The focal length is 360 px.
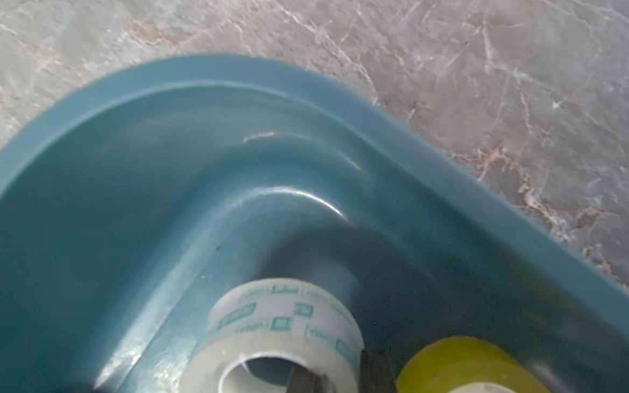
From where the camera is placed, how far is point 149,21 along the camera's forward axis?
0.451ft

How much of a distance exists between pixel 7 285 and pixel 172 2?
10.2cm

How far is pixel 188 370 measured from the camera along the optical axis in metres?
0.092

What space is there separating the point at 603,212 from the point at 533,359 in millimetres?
50

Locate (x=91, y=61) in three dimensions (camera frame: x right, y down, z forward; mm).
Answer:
(-83, -48, 139)

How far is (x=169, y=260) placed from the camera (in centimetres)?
12.4

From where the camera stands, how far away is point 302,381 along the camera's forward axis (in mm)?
83

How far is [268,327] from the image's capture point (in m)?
0.086

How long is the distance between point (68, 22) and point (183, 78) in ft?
0.364

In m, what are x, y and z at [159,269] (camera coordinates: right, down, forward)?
(-0.051, 0.022, 0.124)

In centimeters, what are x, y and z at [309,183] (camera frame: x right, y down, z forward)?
(-0.1, -0.4, 12.0)

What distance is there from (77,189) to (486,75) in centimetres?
12.3

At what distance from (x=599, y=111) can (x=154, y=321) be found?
0.537 ft

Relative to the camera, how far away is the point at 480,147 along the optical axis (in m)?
0.120

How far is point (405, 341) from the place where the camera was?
0.116 m

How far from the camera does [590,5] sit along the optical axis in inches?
4.61

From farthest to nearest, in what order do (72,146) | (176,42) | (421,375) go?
(176,42) > (421,375) > (72,146)

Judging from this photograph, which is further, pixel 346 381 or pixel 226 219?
pixel 226 219

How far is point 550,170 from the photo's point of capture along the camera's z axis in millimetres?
116

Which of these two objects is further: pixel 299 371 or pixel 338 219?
pixel 338 219

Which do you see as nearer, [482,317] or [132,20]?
[482,317]

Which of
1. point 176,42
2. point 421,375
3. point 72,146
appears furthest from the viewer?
point 176,42

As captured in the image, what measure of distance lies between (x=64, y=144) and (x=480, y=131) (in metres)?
0.115
